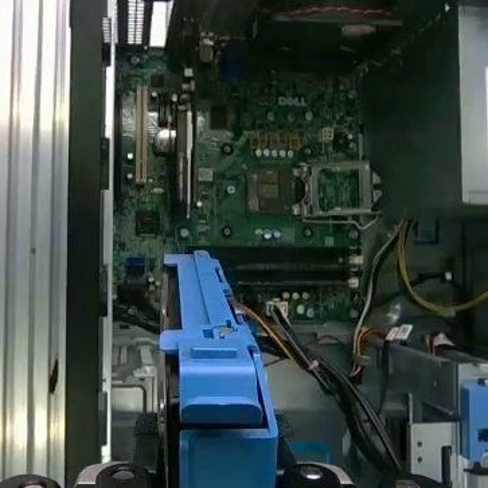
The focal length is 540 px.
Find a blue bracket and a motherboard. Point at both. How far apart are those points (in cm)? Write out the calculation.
Blue bracket: pixel (227, 436), depth ≈ 11.4 cm
Motherboard: pixel (239, 167), depth ≈ 48.5 cm
Gap in the image plane ≈ 11.4 cm
Depth gap = 48.5 - 11.4 = 37.1 cm
Straight-line distance = √(gap in the image plane² + depth gap²) = √(11.4² + 37.1²) = 38.8 cm
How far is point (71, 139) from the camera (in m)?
0.316
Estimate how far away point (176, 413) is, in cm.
12.1
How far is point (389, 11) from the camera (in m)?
0.355
